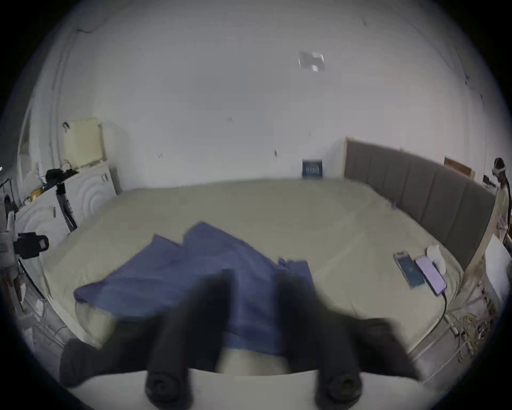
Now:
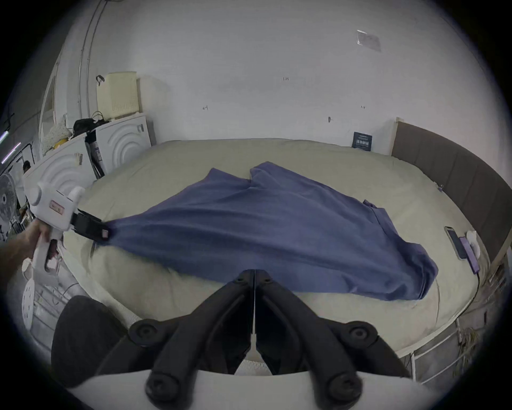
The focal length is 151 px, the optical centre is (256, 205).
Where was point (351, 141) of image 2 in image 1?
[301, 170]
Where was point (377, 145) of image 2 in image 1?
[328, 168]
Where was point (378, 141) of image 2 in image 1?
[329, 164]
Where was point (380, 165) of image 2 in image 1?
[326, 195]
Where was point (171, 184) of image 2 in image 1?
[125, 248]
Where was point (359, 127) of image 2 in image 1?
[308, 154]
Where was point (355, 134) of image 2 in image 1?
[304, 162]
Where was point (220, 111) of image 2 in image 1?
[173, 158]
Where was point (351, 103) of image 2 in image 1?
[297, 133]
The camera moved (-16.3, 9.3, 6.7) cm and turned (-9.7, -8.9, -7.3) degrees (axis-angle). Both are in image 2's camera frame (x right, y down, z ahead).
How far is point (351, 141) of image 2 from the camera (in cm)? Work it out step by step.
In image 1: (301, 170)
Lens distortion: too large to triangulate
Depth ≈ 98.0 cm
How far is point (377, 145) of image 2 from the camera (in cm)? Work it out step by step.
In image 1: (328, 168)
Lens distortion: too large to triangulate
Depth ≈ 93.2 cm
